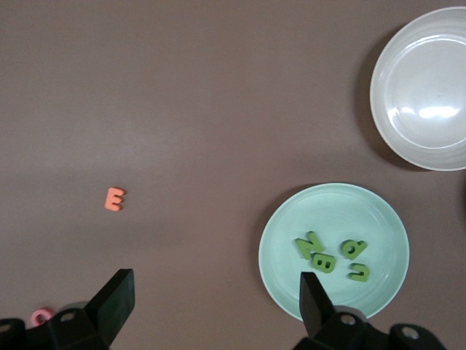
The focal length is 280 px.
* **the orange letter alignment move from the gripper's centerline (inches; positive means right and up):** [-6.3, 0.8]
* **the mint green plate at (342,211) lateral offset from jaws (inches; count right as positive):** 6.2
